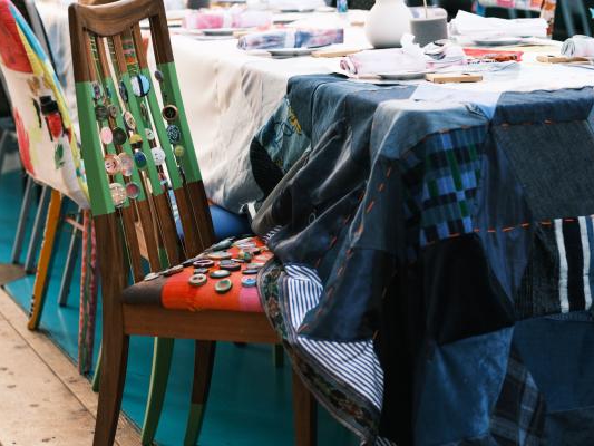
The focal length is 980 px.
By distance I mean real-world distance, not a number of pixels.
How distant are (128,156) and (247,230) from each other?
15.3 inches

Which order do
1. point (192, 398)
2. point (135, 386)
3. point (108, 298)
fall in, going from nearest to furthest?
point (108, 298) < point (192, 398) < point (135, 386)

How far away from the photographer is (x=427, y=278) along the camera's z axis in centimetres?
141

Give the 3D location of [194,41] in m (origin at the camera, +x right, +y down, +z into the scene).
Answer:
(-0.27, -0.47, 2.56)

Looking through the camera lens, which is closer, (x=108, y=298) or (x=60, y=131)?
(x=108, y=298)

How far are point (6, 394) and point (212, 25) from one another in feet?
3.79

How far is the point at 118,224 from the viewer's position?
175 cm

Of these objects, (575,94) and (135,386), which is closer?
(575,94)

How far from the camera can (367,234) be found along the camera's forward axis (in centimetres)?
141

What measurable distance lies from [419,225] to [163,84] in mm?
719

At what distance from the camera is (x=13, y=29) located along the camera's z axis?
84.6 inches

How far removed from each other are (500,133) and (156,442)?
1129 millimetres

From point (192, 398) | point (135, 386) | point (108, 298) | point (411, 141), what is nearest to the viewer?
point (411, 141)

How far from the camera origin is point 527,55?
6.91 ft

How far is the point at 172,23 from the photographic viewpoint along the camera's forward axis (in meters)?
3.07

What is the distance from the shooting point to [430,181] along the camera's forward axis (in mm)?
1400

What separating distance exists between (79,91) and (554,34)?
2455 millimetres

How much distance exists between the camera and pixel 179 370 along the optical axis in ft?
8.34

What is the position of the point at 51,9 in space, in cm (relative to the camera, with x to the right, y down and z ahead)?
(-79, -69, 314)

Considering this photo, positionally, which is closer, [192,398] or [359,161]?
[359,161]

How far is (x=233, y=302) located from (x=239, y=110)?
63 cm

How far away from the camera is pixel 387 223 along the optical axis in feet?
4.63

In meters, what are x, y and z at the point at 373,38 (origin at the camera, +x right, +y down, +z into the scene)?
(0.18, -0.43, 2.27)
